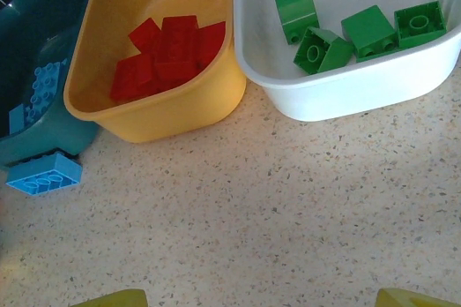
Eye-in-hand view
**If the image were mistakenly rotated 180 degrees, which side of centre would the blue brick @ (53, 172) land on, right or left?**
Right.

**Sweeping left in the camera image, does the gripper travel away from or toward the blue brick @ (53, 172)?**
Toward.

